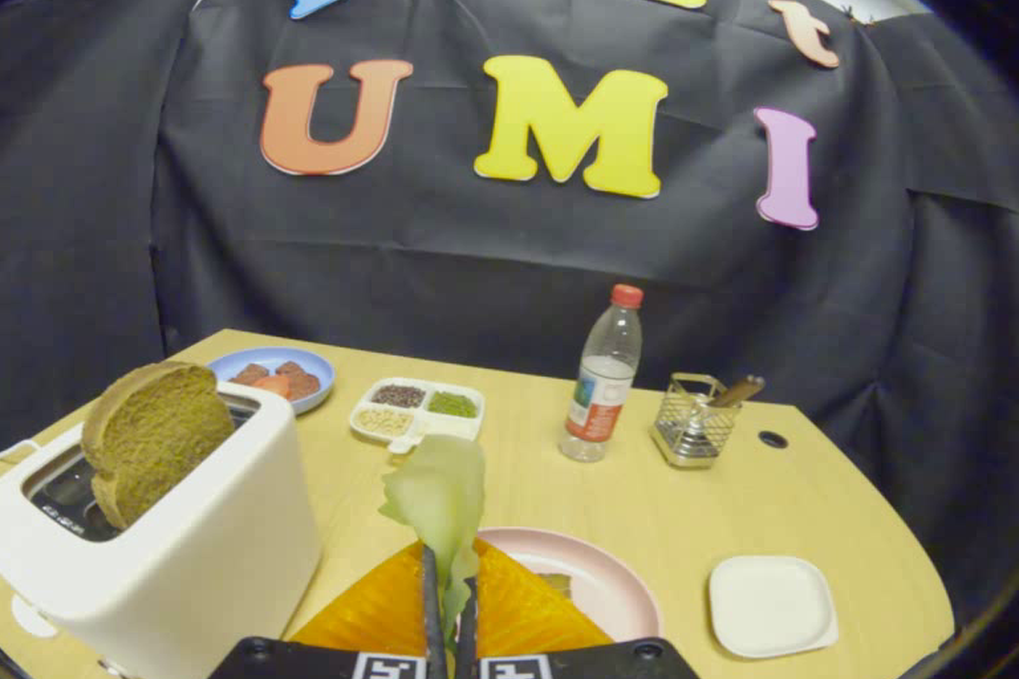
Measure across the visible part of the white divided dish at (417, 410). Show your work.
Real size ≈ 16.8 cm
Edges: (350, 415), (483, 415)
Size in pixels = 483 - 350 = 133 px
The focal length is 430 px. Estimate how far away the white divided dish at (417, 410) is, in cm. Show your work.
Depth = focal length * real size / size in pixels = 430 * 16.8 / 133 = 54.3 cm
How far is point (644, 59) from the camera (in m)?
0.605
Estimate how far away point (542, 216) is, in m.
0.762
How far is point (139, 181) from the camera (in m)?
0.627
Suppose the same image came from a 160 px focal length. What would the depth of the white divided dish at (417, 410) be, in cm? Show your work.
Depth = focal length * real size / size in pixels = 160 * 16.8 / 133 = 20.2 cm
